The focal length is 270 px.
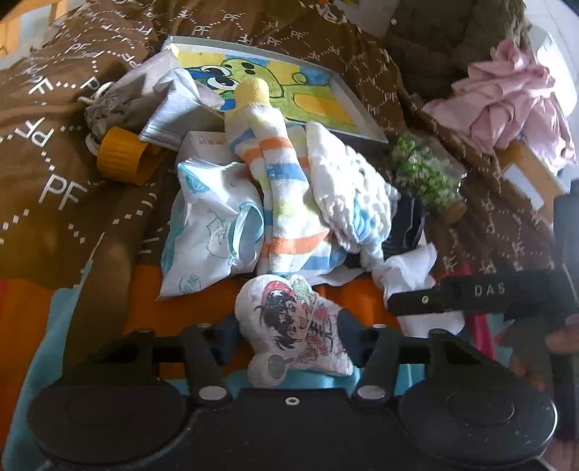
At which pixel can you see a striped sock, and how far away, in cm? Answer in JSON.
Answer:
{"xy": [278, 203], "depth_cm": 16.0}

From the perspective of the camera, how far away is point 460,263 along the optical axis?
1.018ft

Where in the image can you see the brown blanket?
[54,119]

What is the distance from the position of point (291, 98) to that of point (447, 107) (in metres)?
0.421

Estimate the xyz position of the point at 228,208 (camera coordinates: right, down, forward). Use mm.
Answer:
(-34, -22, 139)

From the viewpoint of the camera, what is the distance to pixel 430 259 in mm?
264

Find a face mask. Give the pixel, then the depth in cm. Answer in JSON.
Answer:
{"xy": [170, 104], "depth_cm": 15.7}

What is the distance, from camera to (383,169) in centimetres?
38.8

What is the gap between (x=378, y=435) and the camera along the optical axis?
4.5 centimetres

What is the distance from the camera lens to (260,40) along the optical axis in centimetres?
42.3

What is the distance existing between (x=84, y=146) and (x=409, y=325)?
0.324 meters

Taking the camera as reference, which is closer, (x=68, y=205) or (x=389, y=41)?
(x=68, y=205)

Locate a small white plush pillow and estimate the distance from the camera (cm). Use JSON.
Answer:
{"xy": [292, 326], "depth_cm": 14.7}

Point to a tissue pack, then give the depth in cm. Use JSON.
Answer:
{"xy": [213, 232], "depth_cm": 14.0}

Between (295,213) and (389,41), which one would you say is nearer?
(295,213)

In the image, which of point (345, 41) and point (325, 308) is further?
point (345, 41)

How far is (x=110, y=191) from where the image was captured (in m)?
0.169

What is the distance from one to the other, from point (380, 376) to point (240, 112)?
0.603ft

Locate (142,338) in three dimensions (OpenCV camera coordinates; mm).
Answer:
(-54, 32, 83)

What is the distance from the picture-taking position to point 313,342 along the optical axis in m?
0.154

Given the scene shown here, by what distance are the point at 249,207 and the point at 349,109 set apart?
0.409 meters

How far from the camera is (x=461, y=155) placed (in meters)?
0.443
